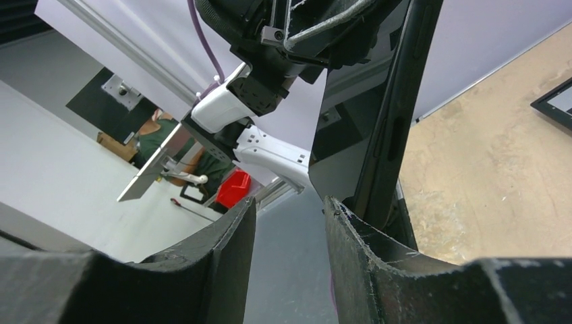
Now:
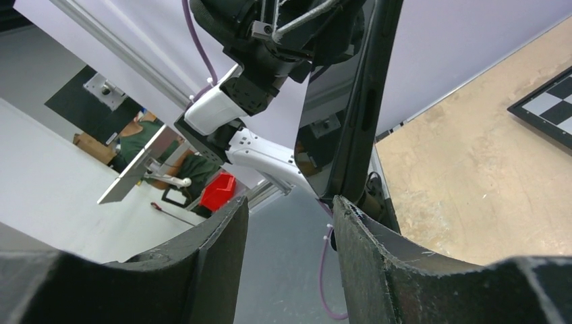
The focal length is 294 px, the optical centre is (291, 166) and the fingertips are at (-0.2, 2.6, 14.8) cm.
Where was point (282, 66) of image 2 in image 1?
[292, 67]
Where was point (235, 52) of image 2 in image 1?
[243, 52]
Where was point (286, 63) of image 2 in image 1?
[297, 64]
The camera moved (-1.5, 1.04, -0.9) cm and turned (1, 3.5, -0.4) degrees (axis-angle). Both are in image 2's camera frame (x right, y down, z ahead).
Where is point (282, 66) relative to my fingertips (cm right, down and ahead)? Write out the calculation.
Match in image 1: (292, 67)
Lens distortion: small
With the camera's turn undone = (292, 67) rotated by (-1, -3.5, 0.4) degrees = (275, 72)
Disparity in x = 275 - 282 = -7 px, too small to triangulate
Depth: about 30.3 cm
Right of the camera = (x - centre x) * depth / focal length = (282 - 291) * 30.3 / 294 = -0.9 cm
Down from the camera = (y - centre y) * depth / focal length = (66 - 166) * 30.3 / 294 = -10.3 cm
From the fingertips = (right, down, depth) - fingertips = (-0.9, -10.3, 30.3) - (-0.2, 2.6, 14.8) = (-0.7, -12.9, 15.5) cm
Between the fingers? no
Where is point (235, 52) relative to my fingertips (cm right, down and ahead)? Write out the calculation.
Match in image 1: (243, 52)
Lens distortion: small
With the camera's turn undone = (243, 52) rotated by (-1, -3.5, 0.4) degrees = (226, 56)
Disparity in x = 226 - 235 = -9 px, too small to triangulate
Depth: about 31.4 cm
Right of the camera = (x - centre x) * depth / focal length = (235 - 291) * 31.4 / 294 = -6.0 cm
Down from the camera = (y - centre y) * depth / focal length = (52 - 166) * 31.4 / 294 = -12.2 cm
From the fingertips = (right, down, depth) - fingertips = (-6.0, -12.2, 31.4) - (-0.2, 2.6, 14.8) = (-5.8, -14.8, 16.6) cm
Between the fingers? no
